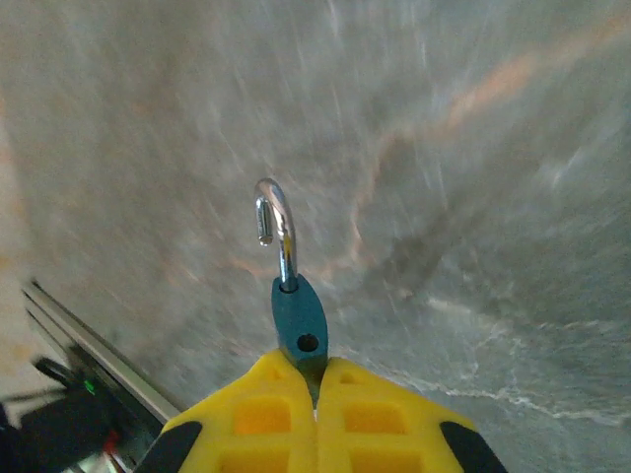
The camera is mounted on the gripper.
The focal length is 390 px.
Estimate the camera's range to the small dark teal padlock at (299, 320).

approximately 9.0cm

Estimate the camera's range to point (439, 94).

approximately 10.3cm

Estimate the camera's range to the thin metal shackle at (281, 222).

approximately 8.9cm

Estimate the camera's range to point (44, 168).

approximately 36.4cm

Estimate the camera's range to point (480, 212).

approximately 10.2cm

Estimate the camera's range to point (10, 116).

approximately 41.4cm

